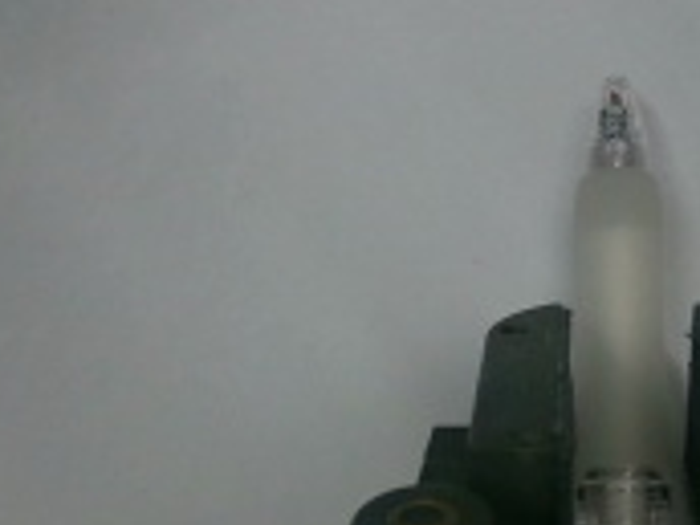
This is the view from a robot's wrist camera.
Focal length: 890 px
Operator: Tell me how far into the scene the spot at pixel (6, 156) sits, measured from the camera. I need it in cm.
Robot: I'd say 14.5 centimeters.
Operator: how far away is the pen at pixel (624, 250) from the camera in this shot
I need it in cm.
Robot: Approximately 9.0 centimeters.
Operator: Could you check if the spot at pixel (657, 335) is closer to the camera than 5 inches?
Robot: yep
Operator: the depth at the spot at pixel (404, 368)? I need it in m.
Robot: It's about 0.114 meters away.
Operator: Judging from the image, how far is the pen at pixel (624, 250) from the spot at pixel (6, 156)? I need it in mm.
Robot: approx 96 millimeters
